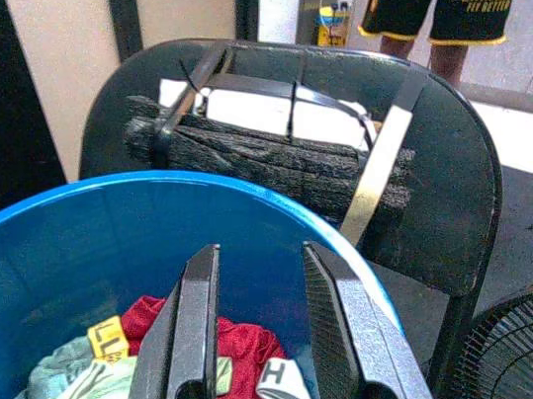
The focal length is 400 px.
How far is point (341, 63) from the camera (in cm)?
34.0
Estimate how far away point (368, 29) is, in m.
1.028
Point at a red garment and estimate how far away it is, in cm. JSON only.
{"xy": [248, 344], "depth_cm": 34.0}
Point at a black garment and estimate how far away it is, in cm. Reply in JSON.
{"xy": [475, 1], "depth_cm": 89.2}
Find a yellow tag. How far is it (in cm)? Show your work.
Pixel: (110, 346)
Opposite edges: (92, 346), (123, 336)
Size in pixels = sqrt((123 - 92)**2 + (346 - 336)**2) = 33 px
Physical size ~ 3.1 cm
Depth = focal length * physical size / size in pixels = 400 * 3.1 / 33 = 37.6 cm
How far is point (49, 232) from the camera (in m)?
0.323
